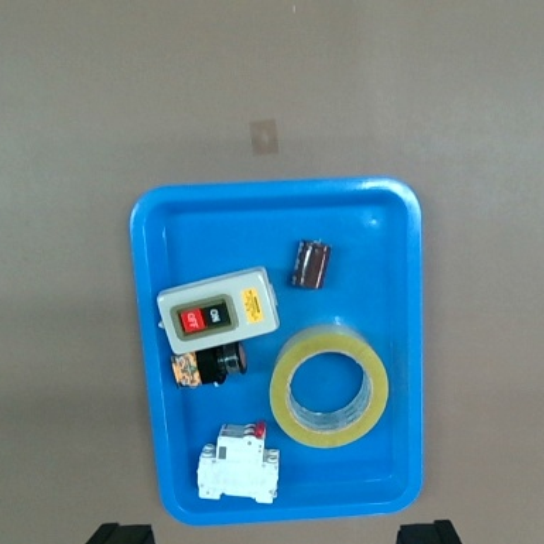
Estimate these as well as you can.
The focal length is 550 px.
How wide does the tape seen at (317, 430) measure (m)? About 0.109 m.
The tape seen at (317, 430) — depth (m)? About 0.523 m.
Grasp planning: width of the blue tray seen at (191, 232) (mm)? About 262 mm.
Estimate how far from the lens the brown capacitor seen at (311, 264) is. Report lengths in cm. About 50.9 cm.
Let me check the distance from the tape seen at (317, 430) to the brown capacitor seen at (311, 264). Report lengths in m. About 0.156 m.
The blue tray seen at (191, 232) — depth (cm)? About 52.0 cm.
